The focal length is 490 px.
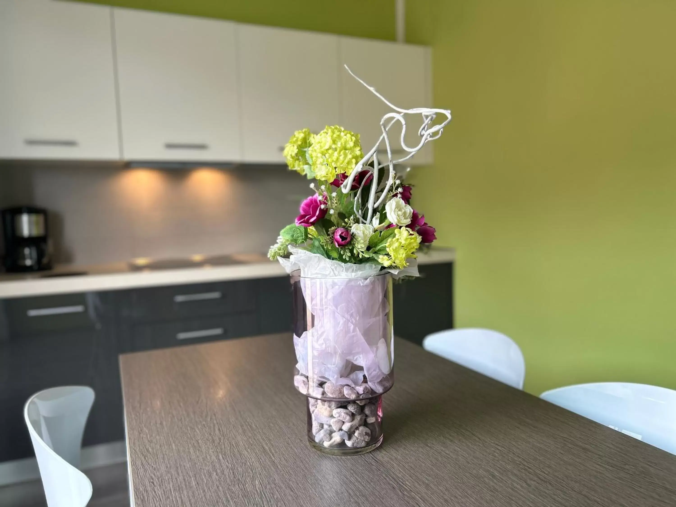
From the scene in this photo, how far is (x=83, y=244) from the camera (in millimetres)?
2750

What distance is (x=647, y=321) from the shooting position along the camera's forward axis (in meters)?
1.89

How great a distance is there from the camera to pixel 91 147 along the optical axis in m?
2.41

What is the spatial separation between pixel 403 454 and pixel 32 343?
203 centimetres

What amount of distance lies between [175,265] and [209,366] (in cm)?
136

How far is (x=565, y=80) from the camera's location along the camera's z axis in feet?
7.14

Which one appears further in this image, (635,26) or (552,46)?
(552,46)

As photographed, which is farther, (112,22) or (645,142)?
(112,22)

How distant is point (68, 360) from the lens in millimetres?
2316

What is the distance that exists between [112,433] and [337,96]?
86.5 inches

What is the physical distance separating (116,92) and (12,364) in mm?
1380

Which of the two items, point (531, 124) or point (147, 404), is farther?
point (531, 124)

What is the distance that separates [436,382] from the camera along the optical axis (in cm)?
128

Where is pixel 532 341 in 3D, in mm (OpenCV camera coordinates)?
(987, 448, 2488)

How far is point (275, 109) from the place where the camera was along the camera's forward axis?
277 centimetres

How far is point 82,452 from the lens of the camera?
2.40 metres

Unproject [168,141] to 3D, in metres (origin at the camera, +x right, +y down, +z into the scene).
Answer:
(-0.88, -0.58, 2.55)

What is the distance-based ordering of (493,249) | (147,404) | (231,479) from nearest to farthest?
(231,479) < (147,404) < (493,249)

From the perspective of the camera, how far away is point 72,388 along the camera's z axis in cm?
127

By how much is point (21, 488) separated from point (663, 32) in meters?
3.25

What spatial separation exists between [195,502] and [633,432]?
93 cm

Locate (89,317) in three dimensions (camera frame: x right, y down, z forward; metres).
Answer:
(-1.18, 0.31, 2.33)

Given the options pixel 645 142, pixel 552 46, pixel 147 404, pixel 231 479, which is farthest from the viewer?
pixel 552 46
